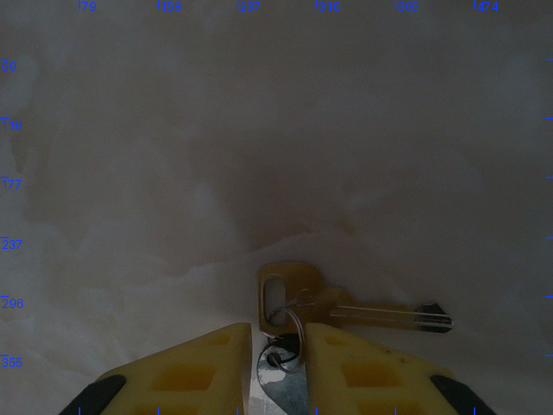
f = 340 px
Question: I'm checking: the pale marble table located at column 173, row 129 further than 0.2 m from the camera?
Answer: Nope

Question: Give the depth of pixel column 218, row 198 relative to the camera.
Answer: 0.104 m

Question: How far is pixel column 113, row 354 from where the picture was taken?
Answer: 0.121 m

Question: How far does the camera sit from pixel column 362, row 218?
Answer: 0.092 m

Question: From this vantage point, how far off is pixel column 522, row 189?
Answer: 0.080 m

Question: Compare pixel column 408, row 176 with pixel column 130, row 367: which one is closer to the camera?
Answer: Pixel column 130, row 367

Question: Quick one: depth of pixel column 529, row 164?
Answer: 0.080 m

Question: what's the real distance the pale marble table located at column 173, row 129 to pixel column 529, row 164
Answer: 0.097 m

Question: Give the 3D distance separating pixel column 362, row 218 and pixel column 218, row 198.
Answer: 0.043 m

